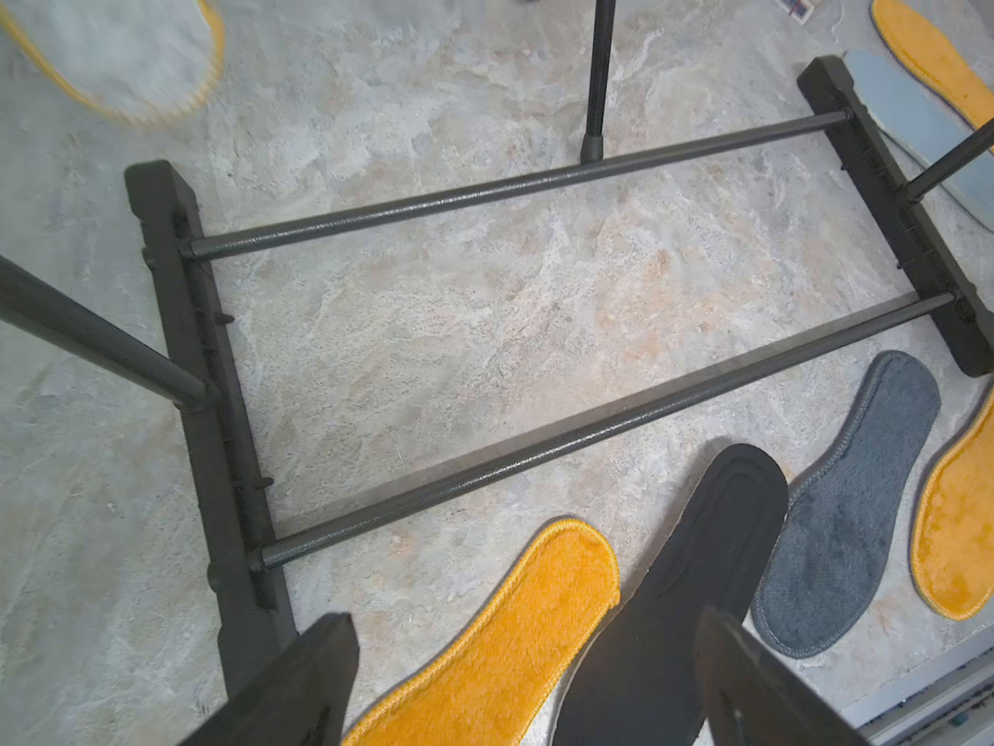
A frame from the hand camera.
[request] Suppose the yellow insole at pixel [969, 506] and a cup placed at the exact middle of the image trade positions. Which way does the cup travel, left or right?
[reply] Right
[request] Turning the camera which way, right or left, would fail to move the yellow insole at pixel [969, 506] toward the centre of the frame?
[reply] Left
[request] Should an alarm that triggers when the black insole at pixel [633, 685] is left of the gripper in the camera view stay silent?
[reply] Yes
